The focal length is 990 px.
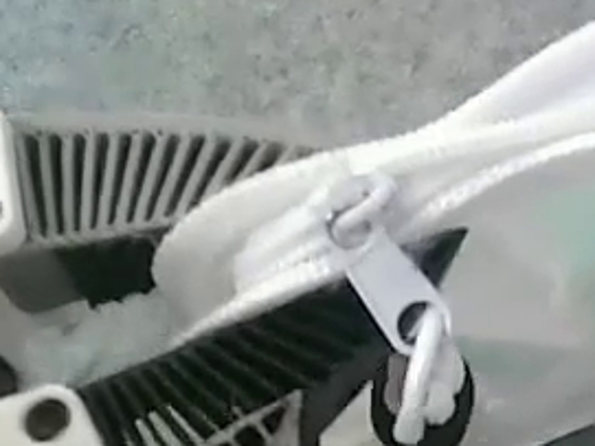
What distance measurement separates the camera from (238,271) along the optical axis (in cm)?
17.2

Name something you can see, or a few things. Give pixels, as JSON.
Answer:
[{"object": "zip slider", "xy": [363, 227]}]

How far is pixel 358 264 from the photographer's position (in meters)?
0.16

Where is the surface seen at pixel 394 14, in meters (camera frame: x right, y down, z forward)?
(0.046, -0.098, 0.468)

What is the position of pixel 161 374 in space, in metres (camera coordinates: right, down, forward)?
(-0.022, 0.025, 0.163)

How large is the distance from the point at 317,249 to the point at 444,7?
1.075 ft

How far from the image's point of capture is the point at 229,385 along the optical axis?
164 mm

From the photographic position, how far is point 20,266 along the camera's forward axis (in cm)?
17.1

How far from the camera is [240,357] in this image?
16.5 cm

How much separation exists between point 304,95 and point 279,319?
0.940 ft

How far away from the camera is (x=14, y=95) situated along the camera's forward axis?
1.552 feet

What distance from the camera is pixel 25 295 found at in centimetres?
17.6

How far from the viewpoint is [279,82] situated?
45.3cm
